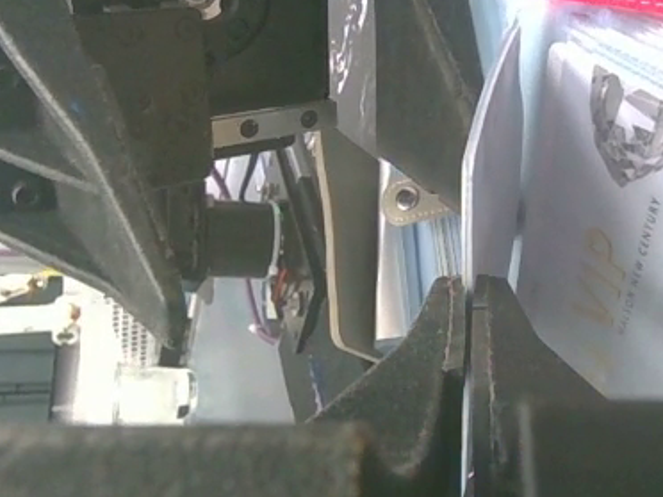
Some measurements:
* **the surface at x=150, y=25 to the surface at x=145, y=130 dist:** 0.03 m
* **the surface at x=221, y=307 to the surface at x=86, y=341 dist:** 0.38 m
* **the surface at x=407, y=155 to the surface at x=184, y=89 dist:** 0.06 m
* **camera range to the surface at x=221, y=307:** 0.92 m
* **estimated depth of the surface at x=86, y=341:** 1.22 m
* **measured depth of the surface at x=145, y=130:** 0.22 m
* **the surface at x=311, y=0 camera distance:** 0.24 m
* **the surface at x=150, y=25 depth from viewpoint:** 0.21 m
